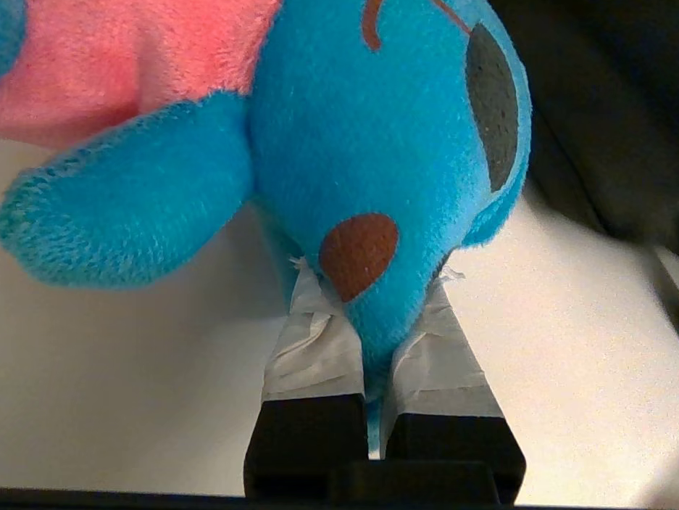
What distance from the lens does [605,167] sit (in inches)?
10.60

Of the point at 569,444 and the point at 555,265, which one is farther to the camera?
the point at 555,265

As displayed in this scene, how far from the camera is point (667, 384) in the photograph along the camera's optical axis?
28.3 centimetres

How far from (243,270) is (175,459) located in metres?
0.07

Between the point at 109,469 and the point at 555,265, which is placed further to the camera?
the point at 555,265

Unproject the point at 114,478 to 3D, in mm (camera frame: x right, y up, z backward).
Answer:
(-61, -61, -124)

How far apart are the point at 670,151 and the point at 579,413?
150 millimetres

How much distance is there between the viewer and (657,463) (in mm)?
247

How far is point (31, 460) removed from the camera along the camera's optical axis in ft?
0.38

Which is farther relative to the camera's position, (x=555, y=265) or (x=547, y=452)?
(x=555, y=265)

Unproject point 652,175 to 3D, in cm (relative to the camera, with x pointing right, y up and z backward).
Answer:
(17.2, 4.4, -26.7)

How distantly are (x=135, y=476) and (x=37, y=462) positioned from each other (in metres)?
0.03

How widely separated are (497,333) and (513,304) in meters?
0.02

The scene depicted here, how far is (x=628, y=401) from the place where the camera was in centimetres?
26.0

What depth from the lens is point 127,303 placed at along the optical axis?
14.5 centimetres

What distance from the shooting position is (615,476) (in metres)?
0.23

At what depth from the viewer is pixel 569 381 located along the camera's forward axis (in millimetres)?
245

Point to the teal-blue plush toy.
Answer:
(361, 136)
